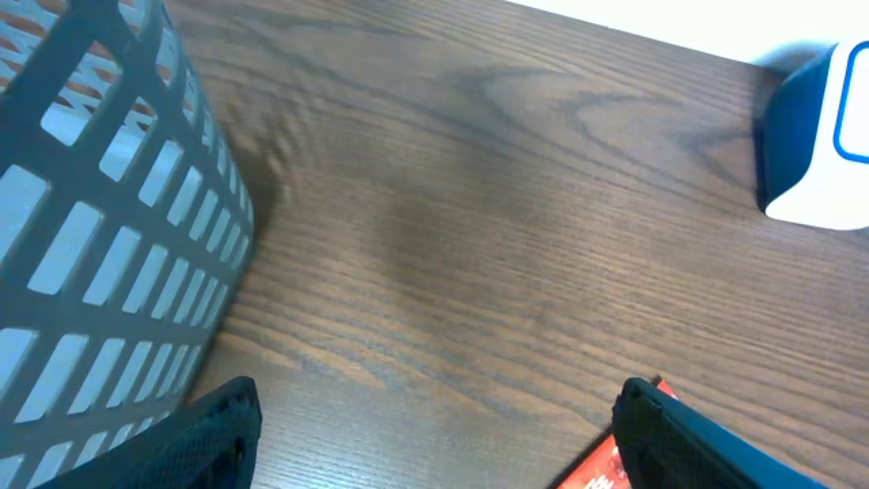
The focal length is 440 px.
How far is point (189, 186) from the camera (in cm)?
17.7
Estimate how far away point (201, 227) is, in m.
0.20
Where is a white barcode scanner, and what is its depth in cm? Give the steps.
Position in the image: (816, 128)
Edge pixels: (816, 60), (816, 226)
Span in the image = 226 - 60 = 166 px
True span ≈ 12.8 cm
Distance = focal length × true span / span in the image = 440 × 12.8 / 166 = 33.9 cm
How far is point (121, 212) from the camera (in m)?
0.14
